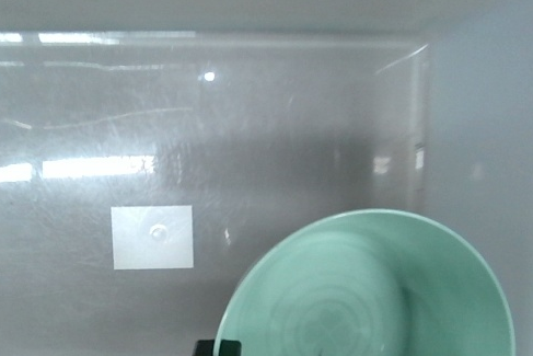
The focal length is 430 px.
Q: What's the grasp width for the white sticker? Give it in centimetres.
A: about 4.4 centimeters
